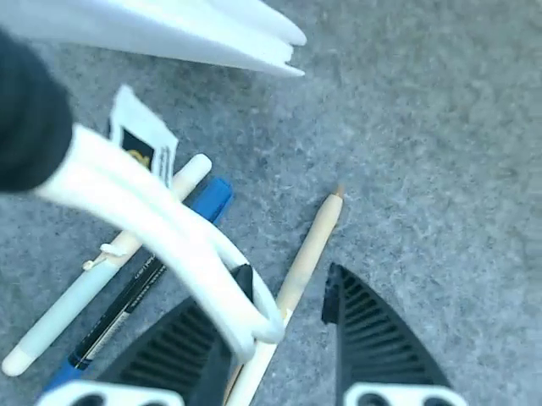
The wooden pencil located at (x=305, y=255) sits 19.8 centimetres from the camera.
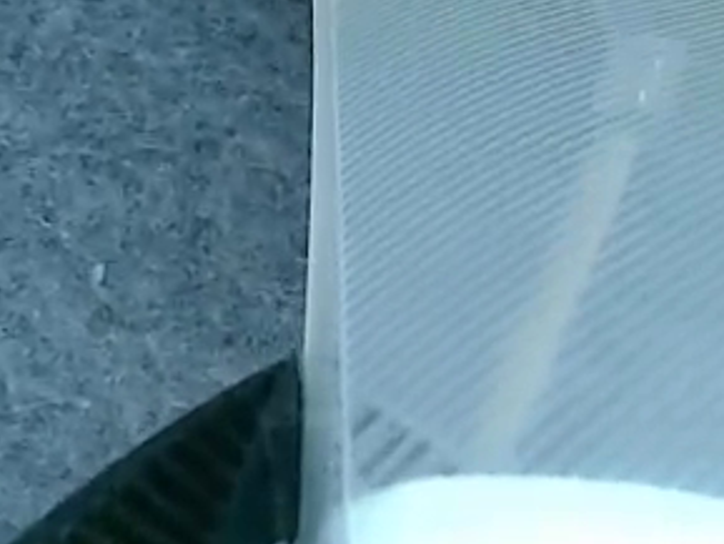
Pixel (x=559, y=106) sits 25.6 centimetres from the camera.
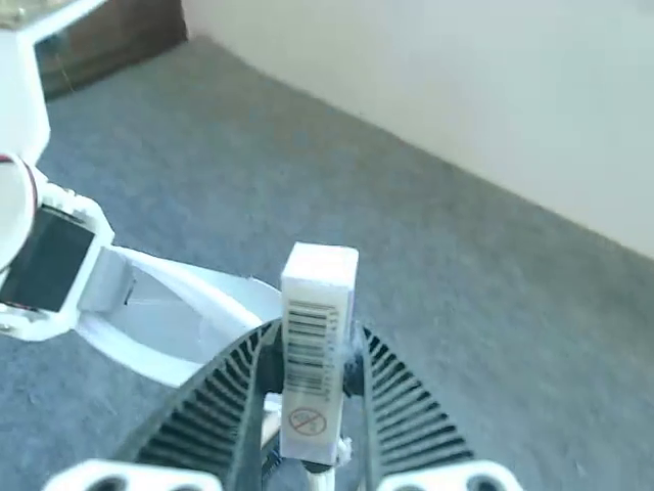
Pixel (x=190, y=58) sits 68.6 centimetres from the camera.
